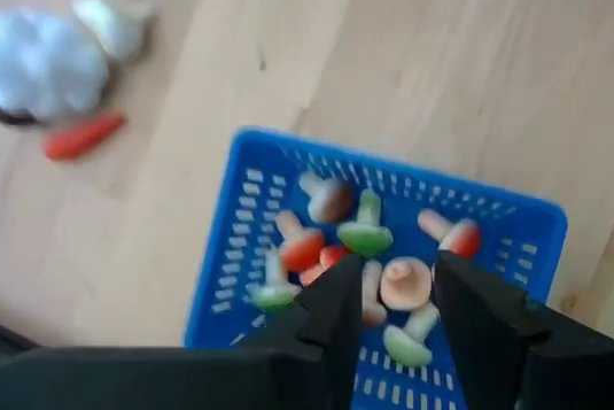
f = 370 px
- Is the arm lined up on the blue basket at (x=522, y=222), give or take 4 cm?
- No
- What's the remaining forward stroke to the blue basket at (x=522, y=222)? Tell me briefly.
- The approach-axis offset between the TCP and the blue basket at (x=522, y=222) is 69 mm.
